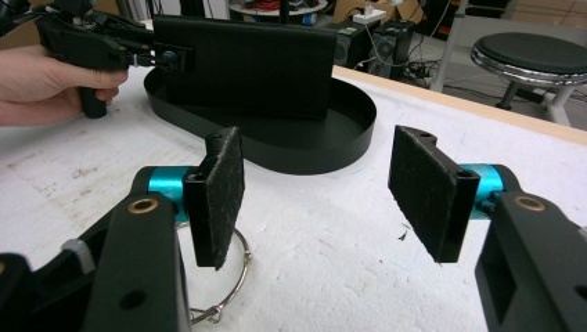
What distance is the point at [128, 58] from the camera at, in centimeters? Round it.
29 centimeters from the camera.
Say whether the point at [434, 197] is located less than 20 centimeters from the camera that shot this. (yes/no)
Yes.
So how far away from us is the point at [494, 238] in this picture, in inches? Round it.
It's roughly 3 inches from the lens.
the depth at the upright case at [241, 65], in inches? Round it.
Its depth is about 13 inches.
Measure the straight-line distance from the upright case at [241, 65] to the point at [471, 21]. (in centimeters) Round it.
Straight line: 155 centimeters.
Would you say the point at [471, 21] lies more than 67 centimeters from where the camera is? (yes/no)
Yes.
